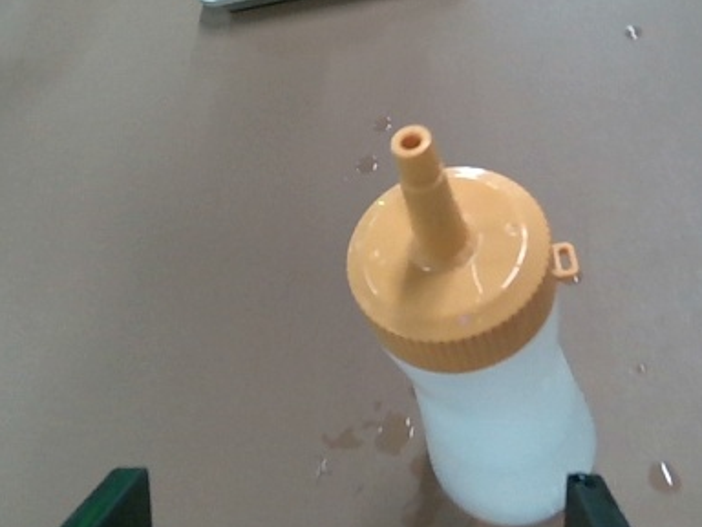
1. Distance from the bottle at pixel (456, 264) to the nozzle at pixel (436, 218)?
0.5 inches
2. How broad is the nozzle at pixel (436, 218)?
0.4 inches
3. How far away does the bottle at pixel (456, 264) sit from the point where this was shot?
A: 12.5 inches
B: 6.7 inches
B
